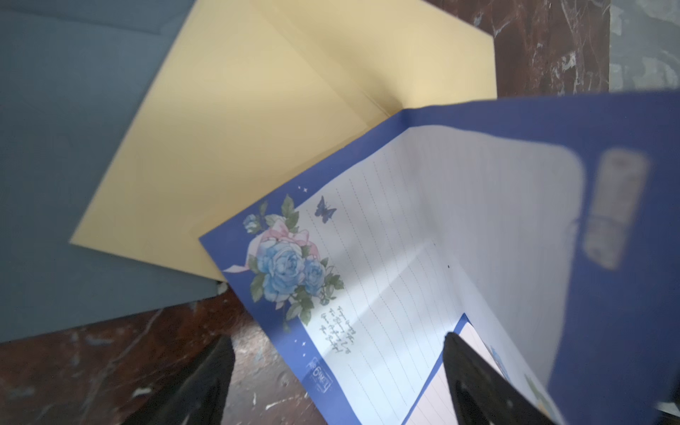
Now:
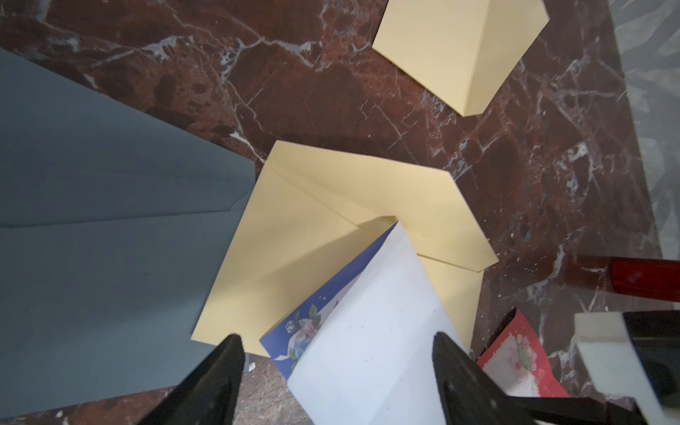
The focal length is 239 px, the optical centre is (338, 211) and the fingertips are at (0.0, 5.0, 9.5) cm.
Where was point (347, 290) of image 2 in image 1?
[340, 187]
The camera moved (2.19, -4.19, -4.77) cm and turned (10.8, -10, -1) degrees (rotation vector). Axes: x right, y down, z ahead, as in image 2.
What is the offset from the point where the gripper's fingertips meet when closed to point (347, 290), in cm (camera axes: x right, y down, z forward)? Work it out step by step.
Same point in image 1: (340, 187)
Lens distortion: small, but non-square pixels can throw off triangulation
Depth ≈ 15.8 cm
Right of the camera ≈ 0.6 cm
Down from the camera ≈ 4.9 cm
From the fingertips = (right, down, depth) - fingertips = (0.6, 4.9, 15.8) - (0.0, 5.0, 9.5) = (0.6, -0.1, 6.3) cm
Would closing now pinch that exact spot? no
